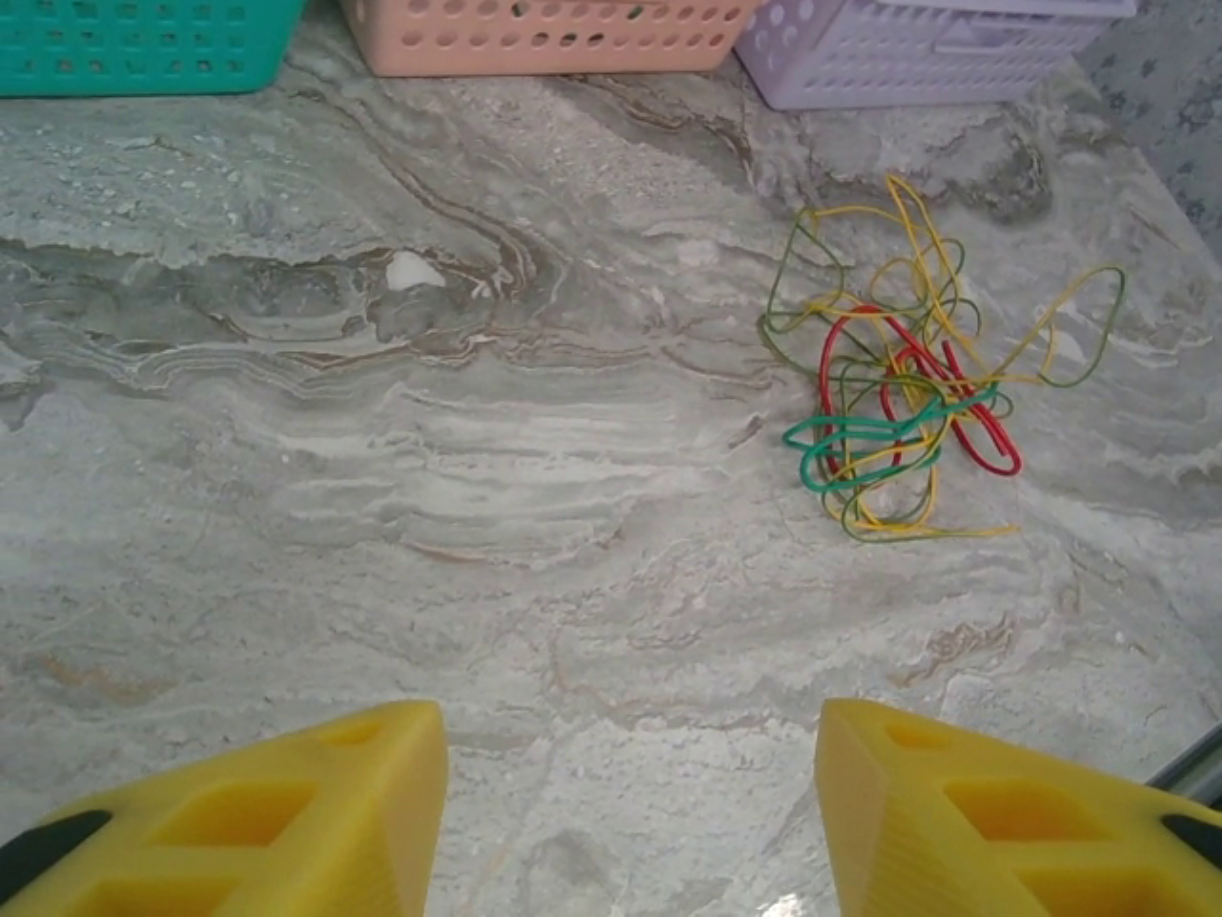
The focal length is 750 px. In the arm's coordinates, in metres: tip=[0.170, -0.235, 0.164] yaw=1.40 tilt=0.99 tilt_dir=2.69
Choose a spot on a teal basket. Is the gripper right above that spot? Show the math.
Teal basket: pixel (62, 46)
Going straight down, the gripper lands at: (432, 803)
Gap right in the image ≈ -0.149 m
Gap up in the image ≈ 0.213 m
Image right, in the arm's axes = (cos(yaw), sin(yaw)) = (cos(1.40), sin(1.40)) = (0.170, 0.985)
Image up, in the arm's axes = (-sin(yaw), cos(yaw)) = (-0.985, 0.170)
Move = gap right * image right + gap up * image up = -0.149 * (0.170, 0.985) + 0.213 * (-0.985, 0.170) = (-0.235, -0.111) m
Goal = tip + move = (0.170, -0.235) + (-0.235, -0.111) = (-0.065, -0.346) m
Length of the move = sqrt((-0.235)^2 + (-0.111)^2) = 0.260 m
Lined up (within 0.02 m)? 0.260 >= 0.02, so no
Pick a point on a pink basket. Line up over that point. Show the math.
Pink basket: pixel (405, 37)
Going straight down, the gripper lands at: (432, 803)
Gap right in the image ≈ -0.051 m
Gap up in the image ≈ 0.282 m
Image right, in the arm's axes = (cos(yaw), sin(yaw)) = (cos(1.40), sin(1.40)) = (0.170, 0.985)
Image up, in the arm's axes = (-sin(yaw), cos(yaw)) = (-0.985, 0.170)
Move = gap right * image right + gap up * image up = -0.051 * (0.170, 0.985) + 0.282 * (-0.985, 0.170) = (-0.286, -0.002) m
Goal = tip + move = (0.170, -0.235) + (-0.286, -0.002) = (-0.116, -0.237) m
Length of the move = sqrt((-0.286)^2 + (-0.002)^2) = 0.286 m
Lined up already (within 0.02 m)? 0.286 >= 0.02, so no
